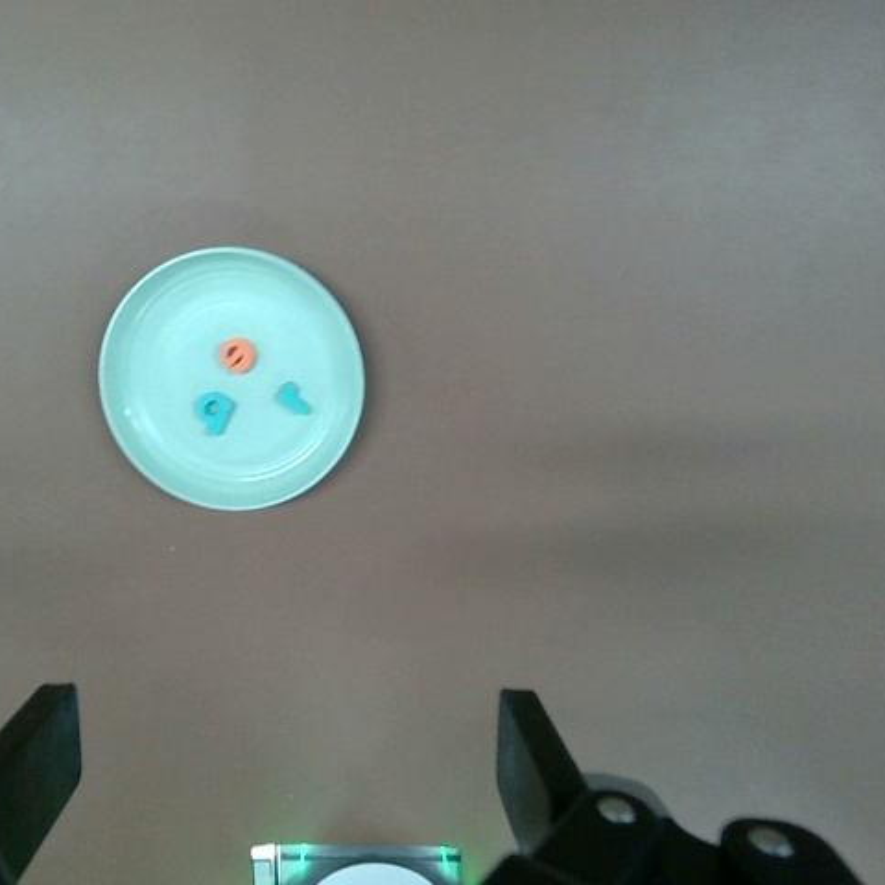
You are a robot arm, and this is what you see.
Query: How broad is the blue plate, in centimetres?
Result: 20cm.
